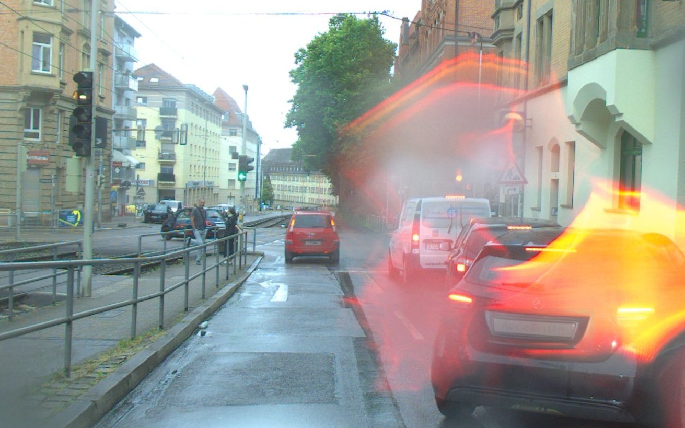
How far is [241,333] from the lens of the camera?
1061 centimetres

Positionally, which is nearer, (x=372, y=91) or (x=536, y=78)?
(x=536, y=78)

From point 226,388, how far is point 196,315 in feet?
12.5

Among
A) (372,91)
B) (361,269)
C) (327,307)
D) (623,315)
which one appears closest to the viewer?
(623,315)

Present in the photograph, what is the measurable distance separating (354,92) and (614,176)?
59825 mm

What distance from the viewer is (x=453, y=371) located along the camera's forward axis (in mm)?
5832

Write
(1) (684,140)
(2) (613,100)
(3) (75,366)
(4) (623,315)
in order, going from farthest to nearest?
(2) (613,100), (1) (684,140), (3) (75,366), (4) (623,315)

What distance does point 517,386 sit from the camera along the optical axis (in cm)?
568

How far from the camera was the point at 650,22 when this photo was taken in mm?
17639

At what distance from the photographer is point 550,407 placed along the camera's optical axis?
5.48 m

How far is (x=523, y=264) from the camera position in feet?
19.0

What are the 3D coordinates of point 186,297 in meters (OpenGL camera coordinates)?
(-2.65, -1.36, -14.39)

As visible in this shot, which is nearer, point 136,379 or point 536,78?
point 136,379

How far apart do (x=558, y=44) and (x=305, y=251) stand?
959 cm

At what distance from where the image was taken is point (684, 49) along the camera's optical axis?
52.9 feet

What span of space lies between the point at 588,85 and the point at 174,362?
13.9m

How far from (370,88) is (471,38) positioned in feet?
76.8

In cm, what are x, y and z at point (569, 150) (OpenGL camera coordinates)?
(651, 174, -2406)

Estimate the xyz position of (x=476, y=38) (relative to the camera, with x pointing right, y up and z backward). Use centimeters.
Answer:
(859, 1071, -5387)

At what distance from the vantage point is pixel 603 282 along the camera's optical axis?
18.0ft

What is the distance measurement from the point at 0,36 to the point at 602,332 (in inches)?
1910

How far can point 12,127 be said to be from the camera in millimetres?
48176

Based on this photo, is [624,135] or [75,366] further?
[624,135]
